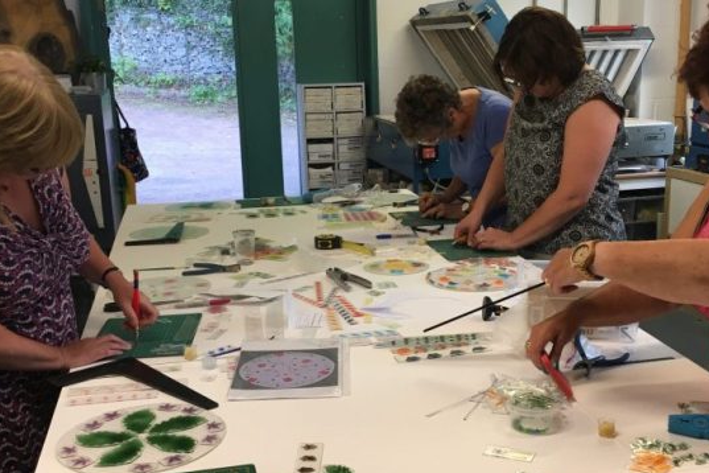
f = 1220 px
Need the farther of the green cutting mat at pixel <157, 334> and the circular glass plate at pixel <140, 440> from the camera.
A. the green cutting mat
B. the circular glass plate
A.
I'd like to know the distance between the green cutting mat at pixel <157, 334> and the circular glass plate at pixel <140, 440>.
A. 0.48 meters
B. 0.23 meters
A.
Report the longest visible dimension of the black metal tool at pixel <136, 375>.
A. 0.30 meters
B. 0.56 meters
A.
